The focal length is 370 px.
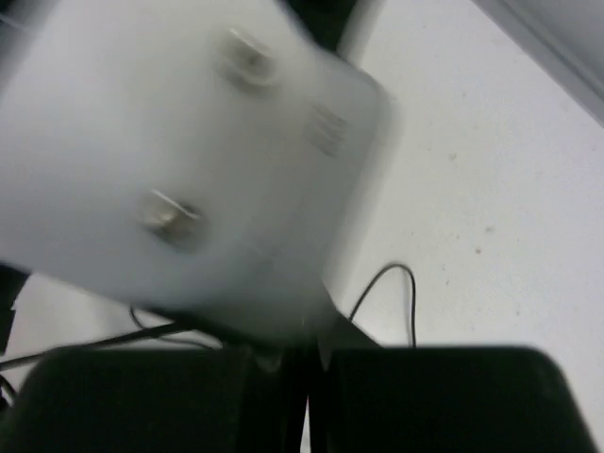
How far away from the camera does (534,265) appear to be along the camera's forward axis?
1.217 feet

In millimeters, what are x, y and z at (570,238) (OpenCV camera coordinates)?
(273, 9, 375)

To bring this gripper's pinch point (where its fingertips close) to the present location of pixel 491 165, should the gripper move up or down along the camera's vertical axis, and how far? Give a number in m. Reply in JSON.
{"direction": "up", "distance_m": 0.093}

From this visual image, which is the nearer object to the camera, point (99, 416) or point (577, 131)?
point (99, 416)

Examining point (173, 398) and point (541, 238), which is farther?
point (541, 238)

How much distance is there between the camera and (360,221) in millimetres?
392

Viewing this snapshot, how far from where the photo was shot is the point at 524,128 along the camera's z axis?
1.338 ft

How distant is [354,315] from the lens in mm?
369

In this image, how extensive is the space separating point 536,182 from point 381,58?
0.736 ft

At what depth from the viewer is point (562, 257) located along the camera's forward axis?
0.371 m

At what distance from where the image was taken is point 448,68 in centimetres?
43.1

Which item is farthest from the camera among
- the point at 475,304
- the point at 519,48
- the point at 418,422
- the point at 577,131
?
the point at 519,48

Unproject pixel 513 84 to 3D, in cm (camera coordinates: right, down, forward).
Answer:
(24.1, -16.7, 42.2)

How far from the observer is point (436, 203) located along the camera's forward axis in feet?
1.287

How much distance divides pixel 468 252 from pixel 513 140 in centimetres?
14.0

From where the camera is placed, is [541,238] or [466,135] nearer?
[541,238]

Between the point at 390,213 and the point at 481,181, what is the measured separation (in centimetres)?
10.6

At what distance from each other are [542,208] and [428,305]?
0.527 feet

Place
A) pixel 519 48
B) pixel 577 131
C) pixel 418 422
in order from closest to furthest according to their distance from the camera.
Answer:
pixel 418 422
pixel 577 131
pixel 519 48

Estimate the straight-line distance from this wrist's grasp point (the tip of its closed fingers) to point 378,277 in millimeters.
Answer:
242

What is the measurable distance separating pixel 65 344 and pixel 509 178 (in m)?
0.495

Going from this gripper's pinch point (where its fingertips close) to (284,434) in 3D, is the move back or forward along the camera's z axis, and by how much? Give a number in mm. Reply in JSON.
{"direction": "back", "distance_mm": 87}

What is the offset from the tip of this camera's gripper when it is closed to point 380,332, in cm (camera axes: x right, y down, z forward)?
(7.7, 7.8, 21.5)

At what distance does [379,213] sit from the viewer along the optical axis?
39.3 centimetres

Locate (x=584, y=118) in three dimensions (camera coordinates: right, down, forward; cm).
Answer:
(31.3, -12.4, 40.8)

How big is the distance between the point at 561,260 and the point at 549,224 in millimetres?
38

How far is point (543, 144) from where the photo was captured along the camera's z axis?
15.82 inches
